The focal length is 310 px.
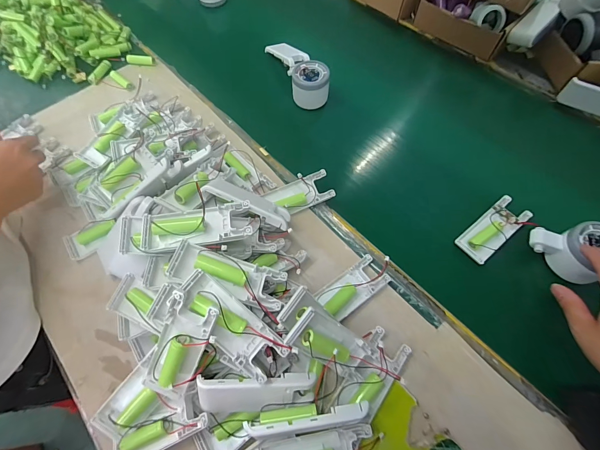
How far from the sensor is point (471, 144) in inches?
26.34

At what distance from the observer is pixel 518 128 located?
0.589 metres

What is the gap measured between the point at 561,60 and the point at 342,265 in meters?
0.506

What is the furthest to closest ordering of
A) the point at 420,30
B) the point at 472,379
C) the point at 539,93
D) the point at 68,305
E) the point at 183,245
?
the point at 420,30 > the point at 539,93 > the point at 68,305 > the point at 472,379 > the point at 183,245

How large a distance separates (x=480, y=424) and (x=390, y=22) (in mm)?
706

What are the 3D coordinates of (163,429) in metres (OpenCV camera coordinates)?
(-0.120, 0.178, 0.281)

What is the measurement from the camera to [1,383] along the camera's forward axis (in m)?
0.314

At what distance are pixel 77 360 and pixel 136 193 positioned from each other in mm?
191

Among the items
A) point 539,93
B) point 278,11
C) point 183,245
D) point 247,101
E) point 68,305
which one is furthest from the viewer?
point 247,101

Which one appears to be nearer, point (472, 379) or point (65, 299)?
point (472, 379)

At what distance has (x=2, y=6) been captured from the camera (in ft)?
1.746

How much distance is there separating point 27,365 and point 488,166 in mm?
800

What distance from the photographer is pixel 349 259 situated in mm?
377

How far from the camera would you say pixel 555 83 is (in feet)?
1.695

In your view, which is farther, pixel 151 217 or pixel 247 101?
pixel 247 101

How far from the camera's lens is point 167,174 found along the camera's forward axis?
358mm

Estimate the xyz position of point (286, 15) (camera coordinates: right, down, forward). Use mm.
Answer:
(-41, -607, 862)

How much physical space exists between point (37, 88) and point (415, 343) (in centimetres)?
71.9

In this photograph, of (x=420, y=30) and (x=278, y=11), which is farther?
(x=278, y=11)

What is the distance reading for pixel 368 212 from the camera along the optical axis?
1096 millimetres

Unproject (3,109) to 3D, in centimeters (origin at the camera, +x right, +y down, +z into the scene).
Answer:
(-49.5, -19.3, 49.6)

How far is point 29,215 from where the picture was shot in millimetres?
413

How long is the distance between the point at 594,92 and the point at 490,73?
15.4cm
